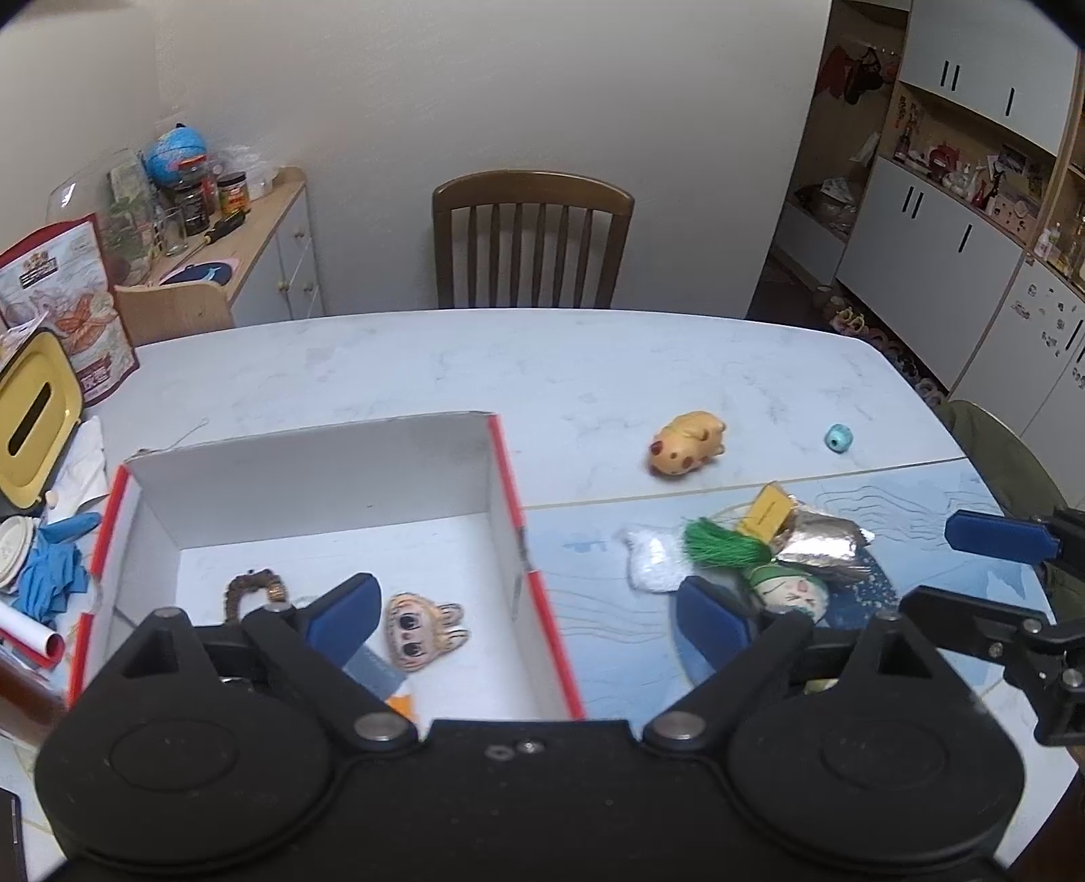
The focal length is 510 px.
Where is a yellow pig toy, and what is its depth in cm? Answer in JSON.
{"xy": [689, 445], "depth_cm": 42.4}
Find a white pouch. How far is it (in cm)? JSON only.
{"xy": [650, 557], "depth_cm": 36.9}
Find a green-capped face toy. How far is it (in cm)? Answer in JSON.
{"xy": [795, 592], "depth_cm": 32.5}
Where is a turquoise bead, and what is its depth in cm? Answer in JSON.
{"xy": [839, 437], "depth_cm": 48.5}
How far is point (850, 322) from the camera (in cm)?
211.1
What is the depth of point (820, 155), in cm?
222.9
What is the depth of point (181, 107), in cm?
69.1
